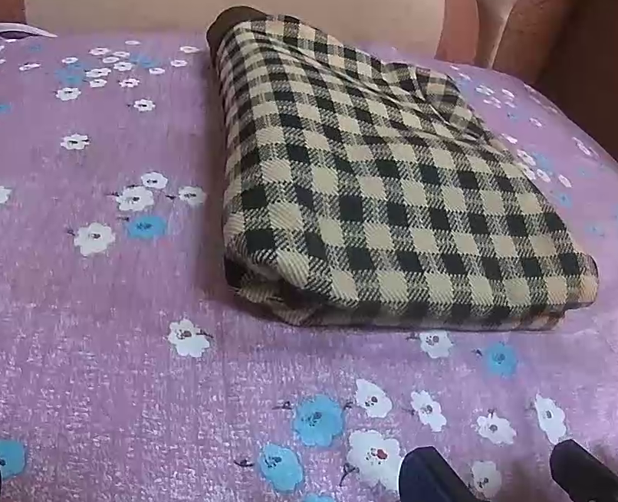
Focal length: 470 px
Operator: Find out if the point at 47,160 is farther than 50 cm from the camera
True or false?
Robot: False
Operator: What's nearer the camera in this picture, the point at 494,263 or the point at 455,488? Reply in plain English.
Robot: I'd say the point at 455,488.
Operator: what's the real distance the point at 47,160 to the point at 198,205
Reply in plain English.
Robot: That's roughly 11.6 cm.
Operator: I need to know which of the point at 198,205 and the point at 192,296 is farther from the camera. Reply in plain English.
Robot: The point at 198,205 is more distant.
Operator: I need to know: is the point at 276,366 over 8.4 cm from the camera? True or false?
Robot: True
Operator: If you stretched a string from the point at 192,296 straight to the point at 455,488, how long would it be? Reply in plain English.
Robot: Approximately 16.1 cm.
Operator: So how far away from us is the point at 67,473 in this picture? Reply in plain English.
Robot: Estimated at 13.8 cm.
